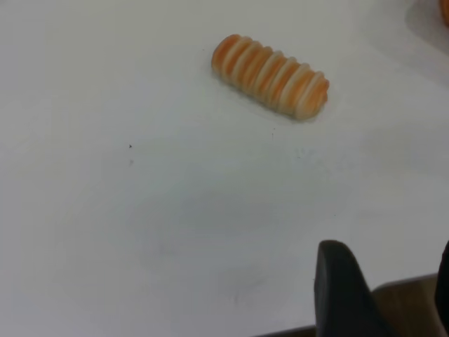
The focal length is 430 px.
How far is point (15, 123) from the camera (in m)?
0.534
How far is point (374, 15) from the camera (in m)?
0.575
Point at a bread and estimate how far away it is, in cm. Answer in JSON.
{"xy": [285, 84], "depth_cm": 48.0}
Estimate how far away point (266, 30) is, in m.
0.575
